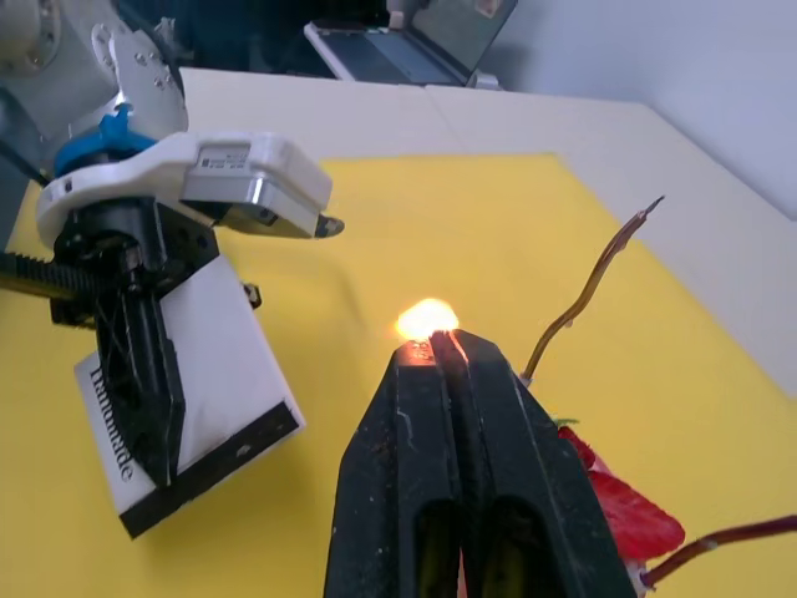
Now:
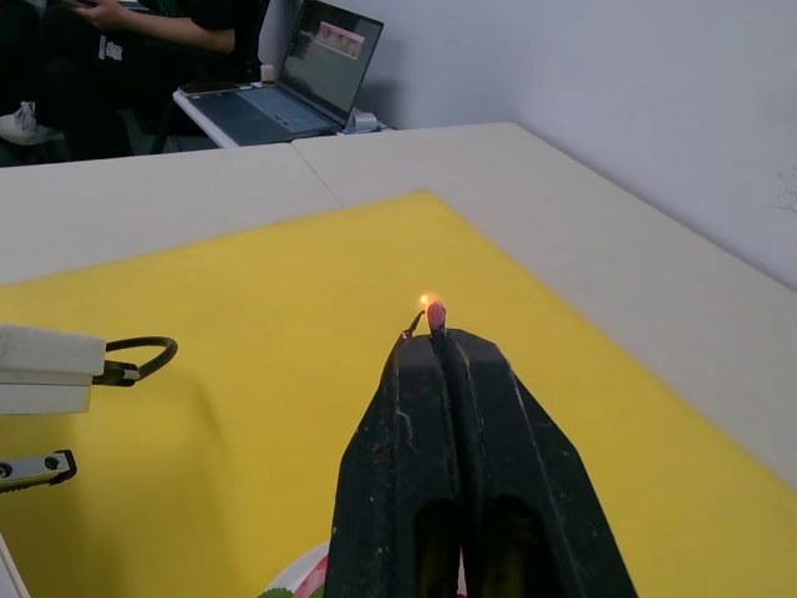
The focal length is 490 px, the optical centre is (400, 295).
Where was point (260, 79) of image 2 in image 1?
[388, 25]
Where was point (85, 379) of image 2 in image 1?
[316, 211]
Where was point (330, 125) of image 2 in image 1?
[451, 81]
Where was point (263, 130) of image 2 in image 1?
[387, 75]
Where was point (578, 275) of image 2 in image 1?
[690, 259]
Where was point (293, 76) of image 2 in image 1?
[421, 27]
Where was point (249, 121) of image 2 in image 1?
[374, 64]
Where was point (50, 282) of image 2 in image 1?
hidden
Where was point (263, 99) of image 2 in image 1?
[389, 45]
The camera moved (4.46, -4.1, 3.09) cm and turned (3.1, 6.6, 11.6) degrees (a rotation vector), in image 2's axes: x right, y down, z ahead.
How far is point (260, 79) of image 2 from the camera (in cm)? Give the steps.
Same point in image 1: (388, 25)
Lens distortion: small
With the camera's turn undone = (388, 25) rotated by (-3.1, -6.6, -11.6) degrees = (282, 68)
Disparity in x = 282 - 260 = 22 px
Pixels from centre = 282 - 400 = -118 px
Depth = (focal length · move right - pixels from centre · move ahead) / disparity = (490 · 4.46 - (-118) · 3.09) / 22 = (2185.4 - (-364.62)) / 22 = 2550.02 / 22 = 115.9 cm
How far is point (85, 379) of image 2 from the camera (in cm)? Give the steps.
Same point in image 1: (316, 211)
Lens distortion: small
With the camera's turn undone = (316, 211) rotated by (-3.1, -6.6, -11.6) degrees = (245, 261)
Disparity in x = 245 - 85 = 160 px
Pixels from centre = 245 - 400 = -155 px
Depth = (focal length · move right - pixels from centre · move ahead) / disparity = (490 · 4.46 - (-155) · 3.09) / 160 = (2185.4 - (-478.95)) / 160 = 2664.35 / 160 = 16.7 cm
